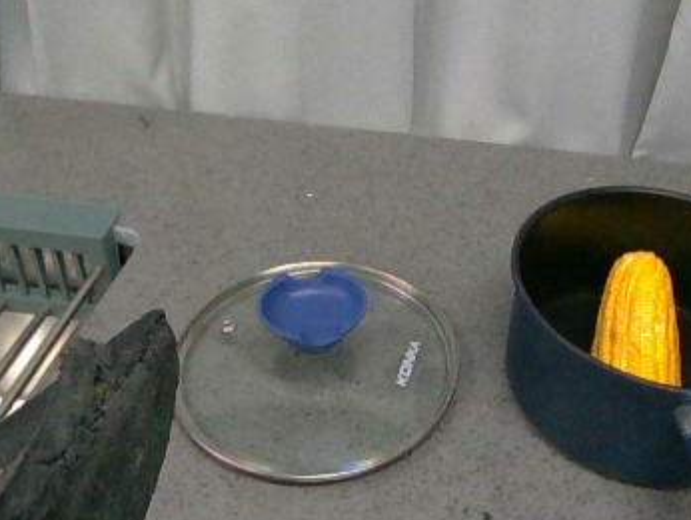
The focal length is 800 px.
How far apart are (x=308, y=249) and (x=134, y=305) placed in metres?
0.125

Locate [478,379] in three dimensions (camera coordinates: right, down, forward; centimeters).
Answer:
(8.1, 7.2, 48.7)

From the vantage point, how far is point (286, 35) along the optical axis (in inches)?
26.76

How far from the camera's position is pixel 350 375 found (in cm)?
48.8

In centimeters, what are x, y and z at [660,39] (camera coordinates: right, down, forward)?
(25.8, -18.1, 62.1)

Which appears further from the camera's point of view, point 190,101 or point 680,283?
point 190,101

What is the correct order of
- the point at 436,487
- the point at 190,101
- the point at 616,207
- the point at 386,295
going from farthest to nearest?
the point at 190,101 > the point at 386,295 > the point at 616,207 > the point at 436,487

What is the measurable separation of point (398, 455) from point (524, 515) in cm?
7.3

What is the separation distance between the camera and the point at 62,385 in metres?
0.085

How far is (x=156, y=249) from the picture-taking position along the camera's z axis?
594 millimetres

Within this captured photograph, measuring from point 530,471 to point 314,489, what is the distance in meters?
0.115

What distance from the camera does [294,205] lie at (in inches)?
24.87

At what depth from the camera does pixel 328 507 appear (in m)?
0.420

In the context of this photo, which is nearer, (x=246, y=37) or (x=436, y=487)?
(x=436, y=487)

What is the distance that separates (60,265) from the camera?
0.627 metres

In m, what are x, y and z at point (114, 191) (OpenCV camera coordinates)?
(-0.182, -0.056, 0.651)

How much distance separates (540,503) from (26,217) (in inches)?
16.78

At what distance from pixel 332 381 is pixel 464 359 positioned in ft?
0.274

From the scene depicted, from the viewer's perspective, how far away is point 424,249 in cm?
58.7

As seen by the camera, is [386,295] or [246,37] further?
[246,37]

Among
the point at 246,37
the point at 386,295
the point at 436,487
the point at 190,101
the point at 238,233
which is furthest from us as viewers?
the point at 190,101

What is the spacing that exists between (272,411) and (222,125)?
0.340m

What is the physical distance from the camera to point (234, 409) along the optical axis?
0.469m
